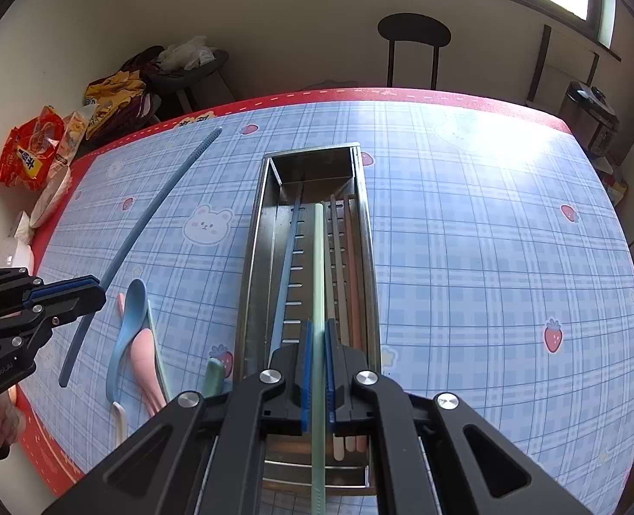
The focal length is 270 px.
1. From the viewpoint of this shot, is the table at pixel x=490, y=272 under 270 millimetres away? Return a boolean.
true
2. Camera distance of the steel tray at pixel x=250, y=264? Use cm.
roughly 20.0 centimetres
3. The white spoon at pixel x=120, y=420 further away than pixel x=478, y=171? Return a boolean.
false
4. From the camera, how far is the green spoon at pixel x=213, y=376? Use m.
roughly 0.187 metres
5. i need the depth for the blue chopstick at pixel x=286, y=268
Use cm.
roughly 23.3 centimetres
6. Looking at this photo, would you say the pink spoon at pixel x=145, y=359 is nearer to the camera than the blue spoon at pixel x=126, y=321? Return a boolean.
true
